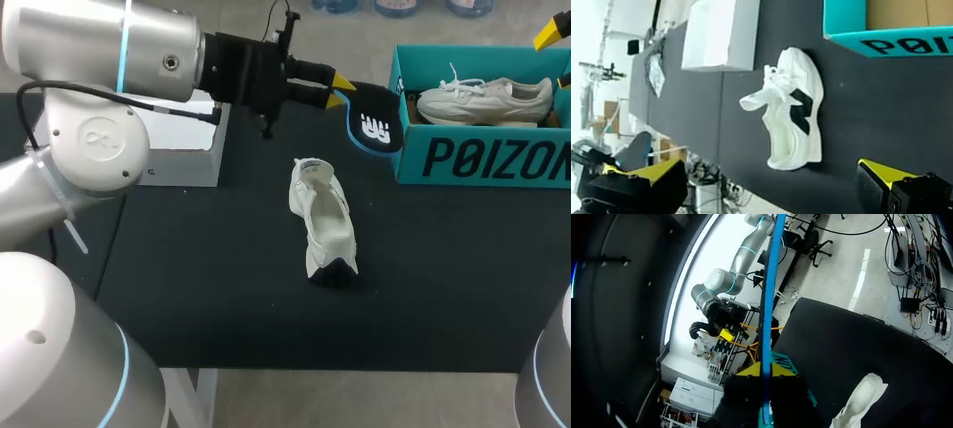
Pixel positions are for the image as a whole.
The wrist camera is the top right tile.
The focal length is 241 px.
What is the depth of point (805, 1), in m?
0.626
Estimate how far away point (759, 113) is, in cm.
71.8
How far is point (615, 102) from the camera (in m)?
3.707
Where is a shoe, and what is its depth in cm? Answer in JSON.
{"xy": [788, 109], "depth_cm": 51.1}
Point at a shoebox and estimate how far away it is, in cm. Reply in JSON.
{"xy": [941, 44], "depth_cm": 29.4}
